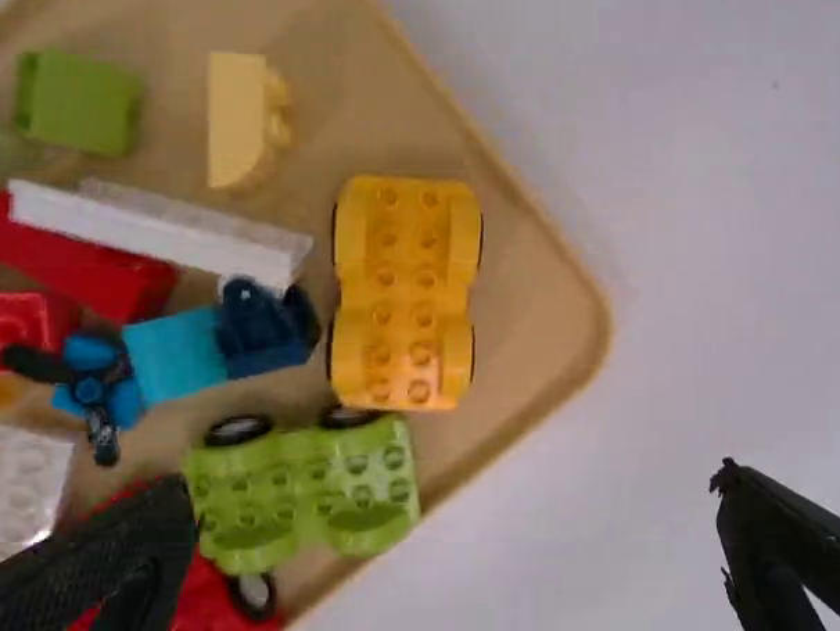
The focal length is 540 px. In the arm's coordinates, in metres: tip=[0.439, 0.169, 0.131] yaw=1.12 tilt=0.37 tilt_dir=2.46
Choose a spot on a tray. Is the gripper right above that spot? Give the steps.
Tray: at (534, 329)
Spot straight below the gripper: (429, 357)
Offset right in the picture: about 0.049 m
Offset up in the picture: about 0.007 m
Picture right, in the arm's axes = (cos(yaw), sin(yaw)) = (cos(1.12), sin(1.12)) = (0.436, 0.900)
Picture up, in the arm's axes = (-sin(yaw), cos(yaw)) = (-0.900, 0.436)
Move = offset right * picture right + offset up * picture up = 0.049 * (0.436, 0.900) + 0.007 * (-0.900, 0.436) = (0.015, 0.047) m
New position = tip + move = (0.439, 0.169) + (0.015, 0.047) = (0.454, 0.216) m
Length of the move = sqrt(0.015^2 + 0.047^2) = 0.049 m
Lined up (within 0.02 m)? 0.049 >= 0.02, so no
